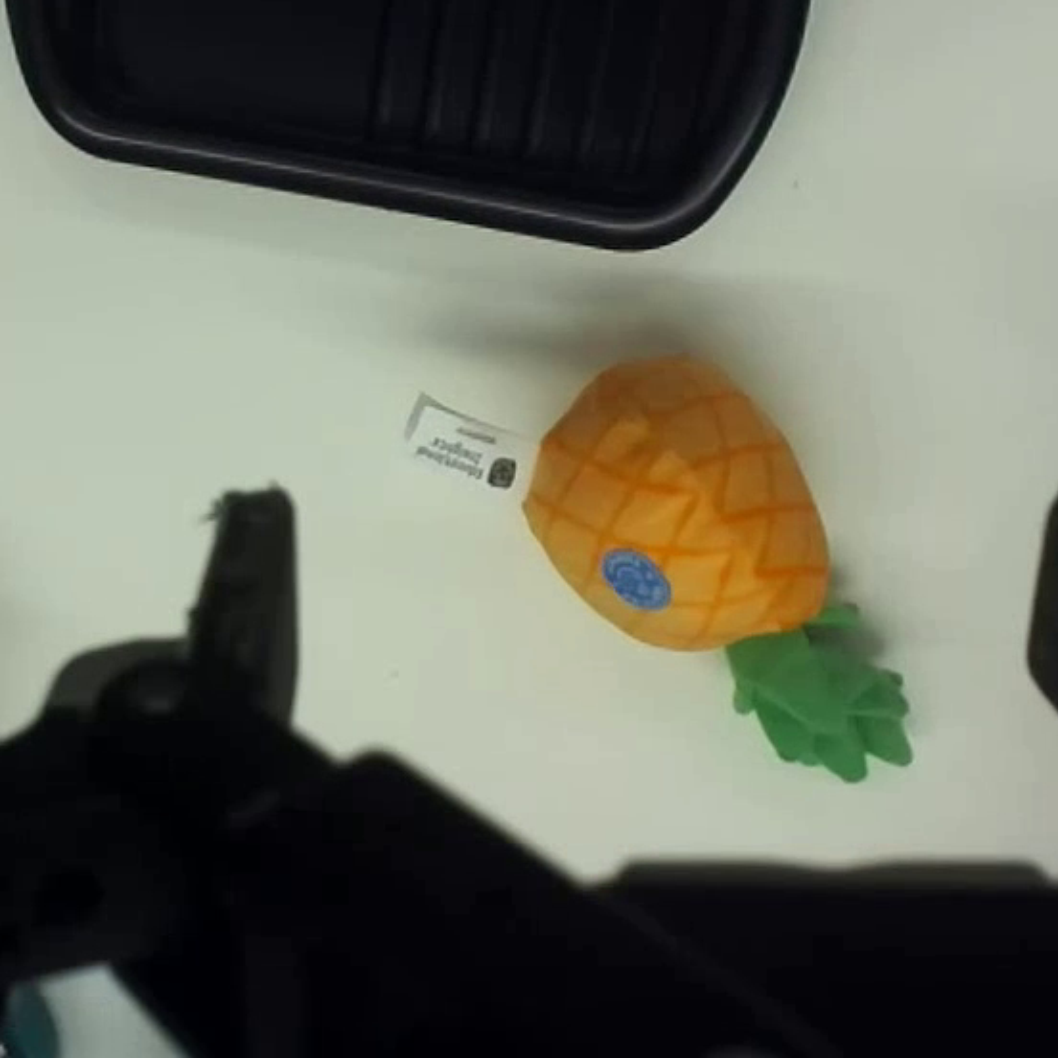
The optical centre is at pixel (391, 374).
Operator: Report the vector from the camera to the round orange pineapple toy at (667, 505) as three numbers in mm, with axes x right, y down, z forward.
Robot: [80, 37, 401]
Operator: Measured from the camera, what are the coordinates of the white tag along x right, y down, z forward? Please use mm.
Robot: [28, 27, 506]
